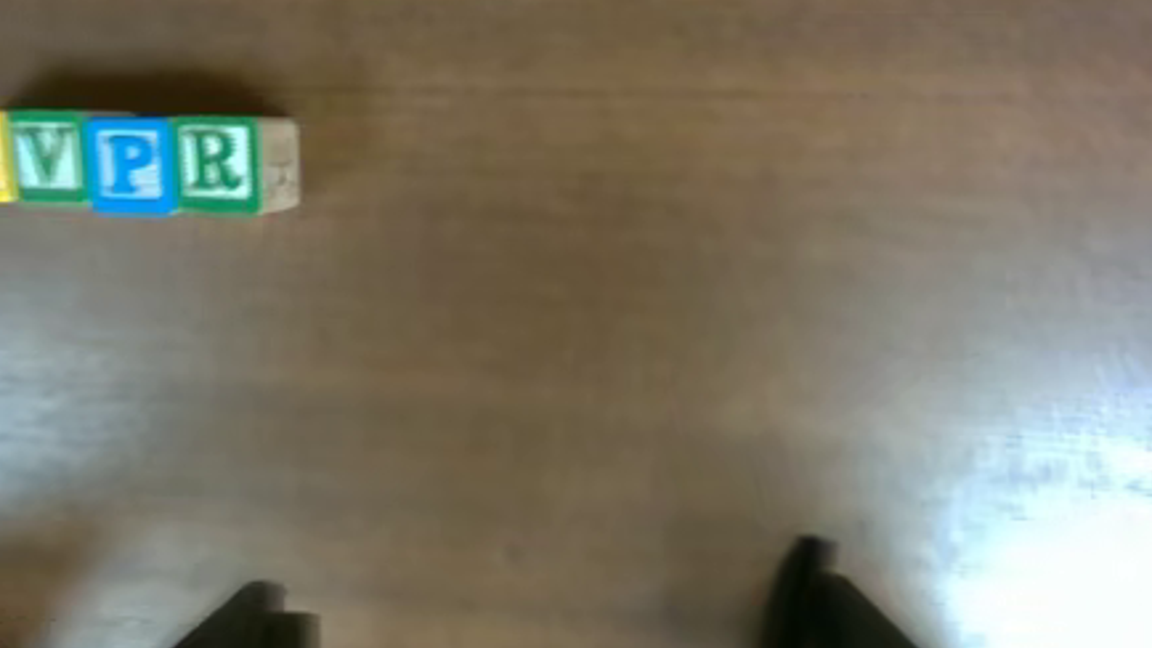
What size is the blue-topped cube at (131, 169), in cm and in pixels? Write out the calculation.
True size ≈ 3.1 cm
Edge pixels: (131, 118), (131, 213)
Size in the image = 213 − 118 = 95 px
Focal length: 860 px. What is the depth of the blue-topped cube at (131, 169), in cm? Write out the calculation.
Distance from the camera = focal length × true size / size in the image = 860 × 3.1 / 95 = 28.1 cm
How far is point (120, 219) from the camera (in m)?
0.321
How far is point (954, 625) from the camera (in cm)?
29.4
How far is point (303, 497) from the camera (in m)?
0.331
